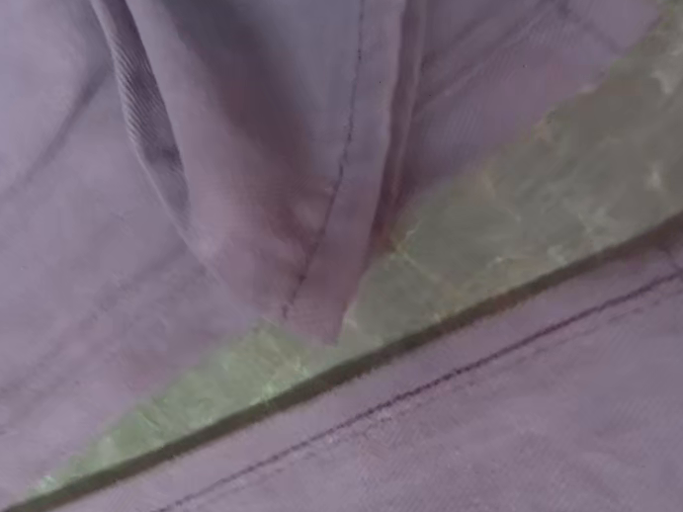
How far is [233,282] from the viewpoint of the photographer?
0.604ft

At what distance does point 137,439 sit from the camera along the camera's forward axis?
0.189 m

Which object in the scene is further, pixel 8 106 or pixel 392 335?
pixel 8 106

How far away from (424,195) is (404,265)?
0.018 m

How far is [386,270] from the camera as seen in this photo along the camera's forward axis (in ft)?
0.596

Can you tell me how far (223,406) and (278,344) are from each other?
0.074 feet

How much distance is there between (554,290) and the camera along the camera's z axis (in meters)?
0.174

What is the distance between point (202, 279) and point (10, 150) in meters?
0.081

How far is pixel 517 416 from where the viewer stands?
6.78 inches

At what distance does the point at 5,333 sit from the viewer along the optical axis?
0.200 meters

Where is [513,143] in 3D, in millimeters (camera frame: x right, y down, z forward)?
(43, -28, 179)

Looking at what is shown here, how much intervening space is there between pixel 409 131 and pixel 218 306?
7.0 centimetres

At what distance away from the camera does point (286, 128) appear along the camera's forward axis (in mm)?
189

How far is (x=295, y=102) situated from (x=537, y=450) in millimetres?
106

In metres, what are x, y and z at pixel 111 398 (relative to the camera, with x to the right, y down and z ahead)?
(-0.069, 0.039, 0.192)

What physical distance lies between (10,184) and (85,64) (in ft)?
0.145

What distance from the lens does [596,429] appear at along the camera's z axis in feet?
0.554

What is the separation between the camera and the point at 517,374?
17.3 centimetres

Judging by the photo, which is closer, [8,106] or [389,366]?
[389,366]

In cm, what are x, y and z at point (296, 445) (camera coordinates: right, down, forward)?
(-1.3, 4.7, 18.1)
